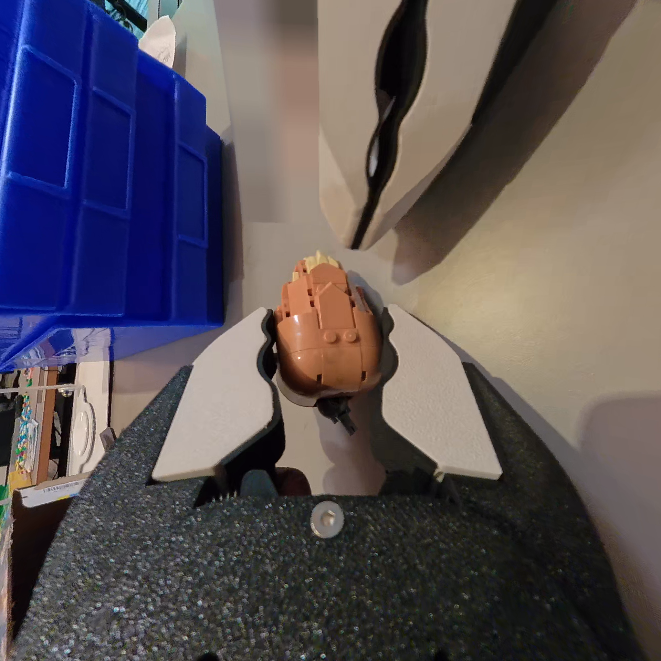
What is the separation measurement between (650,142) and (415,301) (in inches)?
3.71

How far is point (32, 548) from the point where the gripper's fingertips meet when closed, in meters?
0.423

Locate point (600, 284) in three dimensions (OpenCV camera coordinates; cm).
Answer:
(9.6, -1.6, 9.9)

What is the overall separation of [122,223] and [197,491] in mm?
175

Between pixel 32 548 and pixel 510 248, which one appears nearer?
pixel 510 248

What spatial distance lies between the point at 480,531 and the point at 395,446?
0.95 inches

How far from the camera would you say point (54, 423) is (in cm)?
133.7

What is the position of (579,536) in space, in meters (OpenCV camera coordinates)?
(0.046, 0.038, 0.051)

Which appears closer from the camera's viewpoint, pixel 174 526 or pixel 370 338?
pixel 174 526

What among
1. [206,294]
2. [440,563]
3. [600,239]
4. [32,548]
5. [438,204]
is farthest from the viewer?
[32,548]

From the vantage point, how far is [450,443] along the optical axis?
0.218 ft

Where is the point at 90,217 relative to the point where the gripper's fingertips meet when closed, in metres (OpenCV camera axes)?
(-0.133, -0.054, 0.011)

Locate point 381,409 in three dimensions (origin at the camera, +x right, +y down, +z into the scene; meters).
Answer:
(0.014, 0.021, 0.075)

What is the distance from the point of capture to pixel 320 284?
12.4 centimetres

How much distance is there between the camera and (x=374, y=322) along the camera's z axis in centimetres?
11.9

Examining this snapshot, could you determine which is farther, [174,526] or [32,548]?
[32,548]

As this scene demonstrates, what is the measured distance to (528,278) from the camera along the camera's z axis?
111 mm

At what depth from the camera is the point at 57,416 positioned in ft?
4.474

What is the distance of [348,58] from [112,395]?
0.451 m

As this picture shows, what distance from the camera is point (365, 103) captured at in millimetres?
84

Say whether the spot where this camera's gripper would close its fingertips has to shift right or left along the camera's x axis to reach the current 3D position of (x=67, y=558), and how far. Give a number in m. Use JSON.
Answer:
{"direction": "left", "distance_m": 0.045}

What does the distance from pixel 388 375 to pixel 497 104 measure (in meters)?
0.131

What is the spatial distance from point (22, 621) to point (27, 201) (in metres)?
0.366

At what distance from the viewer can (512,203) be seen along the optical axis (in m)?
0.117

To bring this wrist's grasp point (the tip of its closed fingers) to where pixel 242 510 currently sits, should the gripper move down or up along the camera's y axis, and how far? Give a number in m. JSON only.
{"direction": "down", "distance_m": 0.042}

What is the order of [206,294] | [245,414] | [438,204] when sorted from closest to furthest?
[245,414]
[438,204]
[206,294]

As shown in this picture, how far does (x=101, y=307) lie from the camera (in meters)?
0.151
